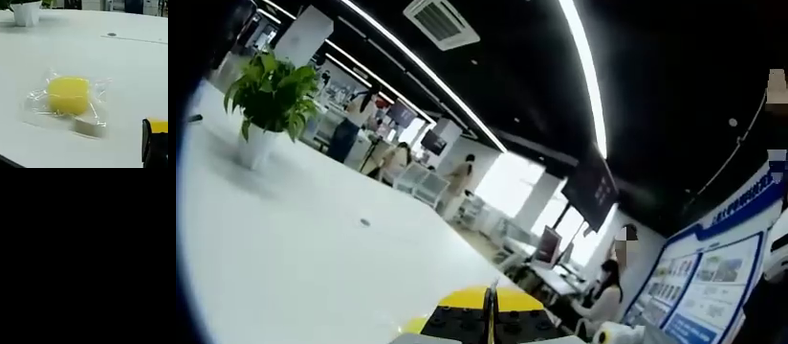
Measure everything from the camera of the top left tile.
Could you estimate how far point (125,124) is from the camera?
That's 272 mm.
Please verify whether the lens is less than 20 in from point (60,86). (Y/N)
Y
